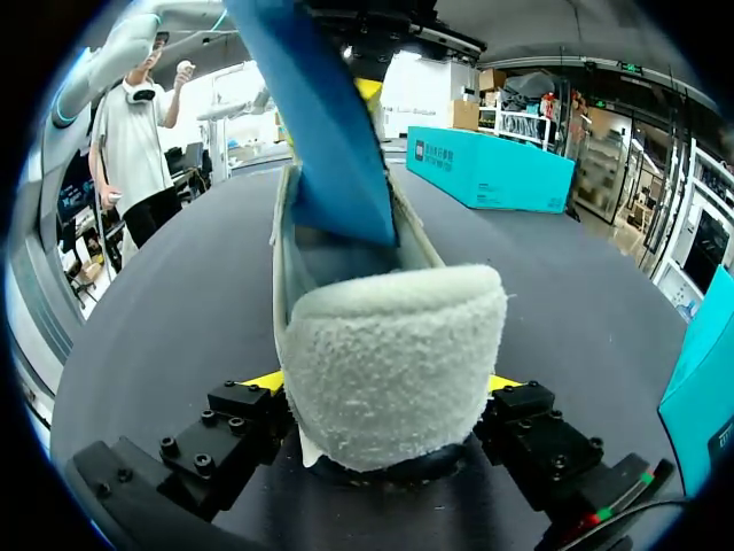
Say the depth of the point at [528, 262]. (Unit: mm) About 266 millimetres
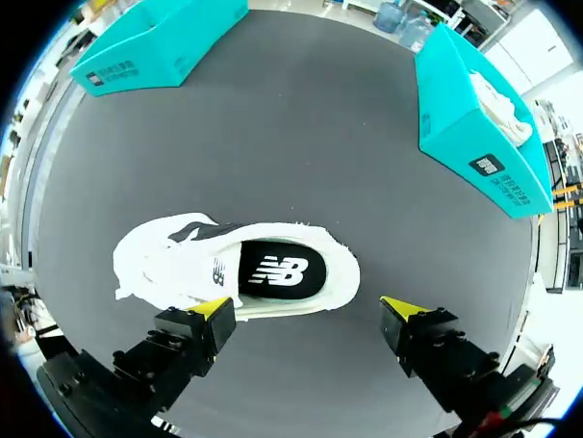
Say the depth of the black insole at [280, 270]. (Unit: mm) About 201 millimetres
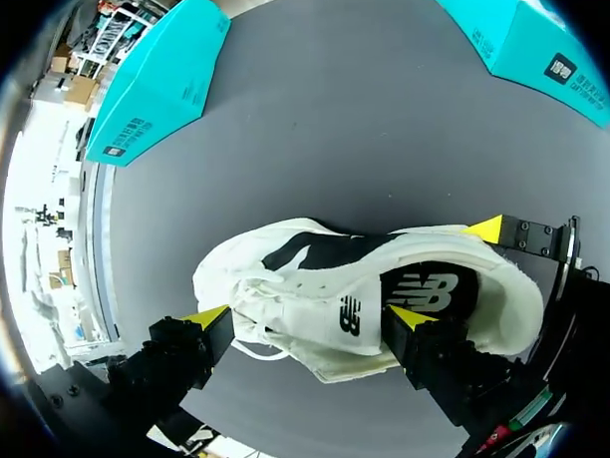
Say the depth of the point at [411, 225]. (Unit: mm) About 174 millimetres
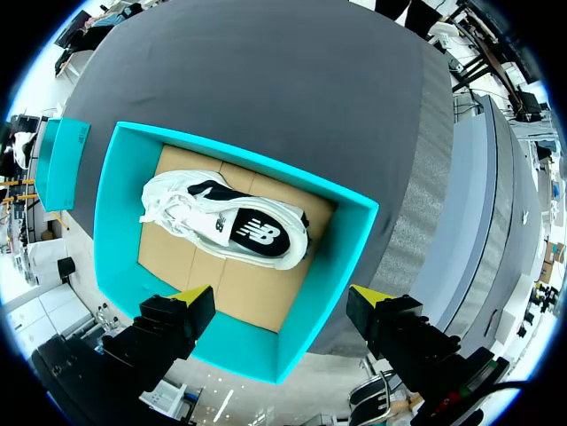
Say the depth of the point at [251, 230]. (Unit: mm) About 266 millimetres
